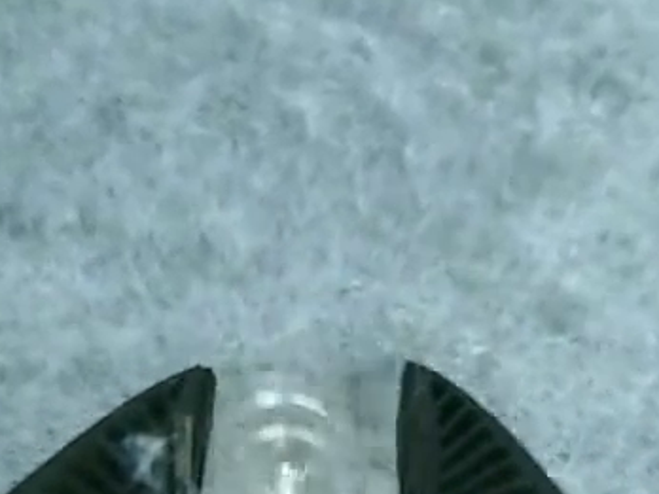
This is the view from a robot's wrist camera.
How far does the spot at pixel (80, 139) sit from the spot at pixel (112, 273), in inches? That's roughly 0.9 in.
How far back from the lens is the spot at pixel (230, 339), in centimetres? That's 13.1 cm.
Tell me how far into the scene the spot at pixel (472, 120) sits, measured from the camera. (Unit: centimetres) It's roughly 10.7 cm from the lens.
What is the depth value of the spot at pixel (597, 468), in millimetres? Close to 137 mm.
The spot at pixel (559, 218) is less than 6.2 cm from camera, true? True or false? false
